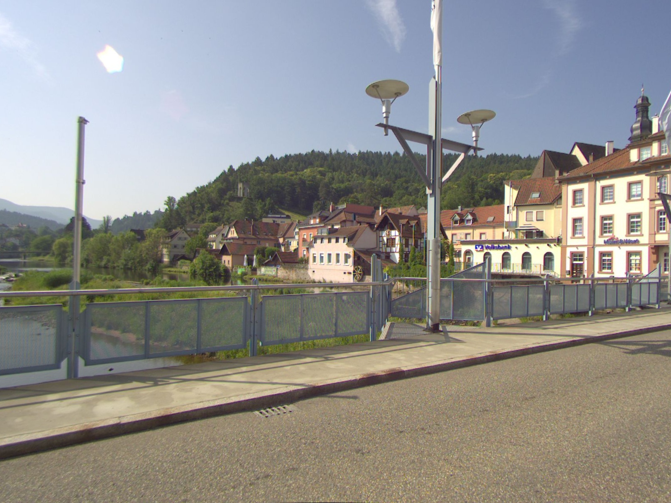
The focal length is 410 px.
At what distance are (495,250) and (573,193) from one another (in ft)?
35.0

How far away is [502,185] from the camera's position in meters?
68.2

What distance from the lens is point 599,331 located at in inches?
326

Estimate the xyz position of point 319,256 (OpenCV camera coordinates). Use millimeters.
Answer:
(-3061, 914, 78472)

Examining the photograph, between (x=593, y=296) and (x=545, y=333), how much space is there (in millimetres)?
5302

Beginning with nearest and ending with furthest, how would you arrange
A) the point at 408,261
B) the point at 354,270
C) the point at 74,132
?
the point at 74,132, the point at 408,261, the point at 354,270

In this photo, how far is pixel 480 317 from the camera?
29.7 feet

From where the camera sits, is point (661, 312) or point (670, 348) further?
point (661, 312)

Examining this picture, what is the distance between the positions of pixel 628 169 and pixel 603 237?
6525 millimetres

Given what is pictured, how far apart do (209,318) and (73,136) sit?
2751 mm

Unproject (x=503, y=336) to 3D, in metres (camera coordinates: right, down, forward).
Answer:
(2.98, 1.45, 7.38)

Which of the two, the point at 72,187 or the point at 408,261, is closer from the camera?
the point at 72,187

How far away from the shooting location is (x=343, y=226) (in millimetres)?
77202

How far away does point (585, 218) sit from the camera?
142ft

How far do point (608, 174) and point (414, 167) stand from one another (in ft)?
140

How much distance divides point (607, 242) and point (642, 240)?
303 cm

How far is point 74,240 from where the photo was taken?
195 inches

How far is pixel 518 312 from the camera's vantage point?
981cm

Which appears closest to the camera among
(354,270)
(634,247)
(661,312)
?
(661,312)

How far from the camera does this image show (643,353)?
6.75 m

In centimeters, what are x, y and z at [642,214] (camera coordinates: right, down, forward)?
(2871, -334, 3899)

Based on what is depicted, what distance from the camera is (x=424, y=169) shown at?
27.0ft

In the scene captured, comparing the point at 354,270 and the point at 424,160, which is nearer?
the point at 424,160
